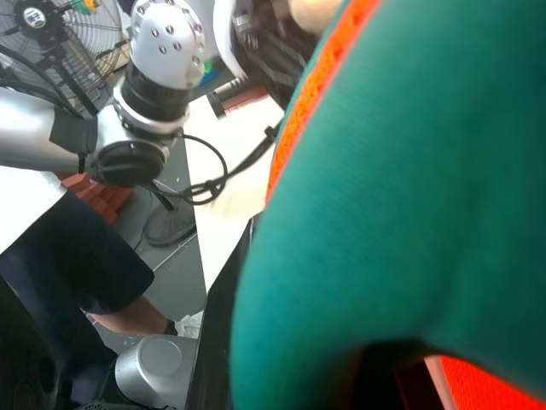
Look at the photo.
Input: Give me the depth of pixel (202, 243).
Options: 0.37 m | 0.96 m | 0.59 m
Output: 0.37 m
Input: Give me the depth of pixel (98, 237).
Options: 0.73 m | 1.03 m
Output: 0.73 m
Input: Give me the depth of pixel (34, 106).
Options: 0.14 m | 0.28 m
Output: 0.28 m
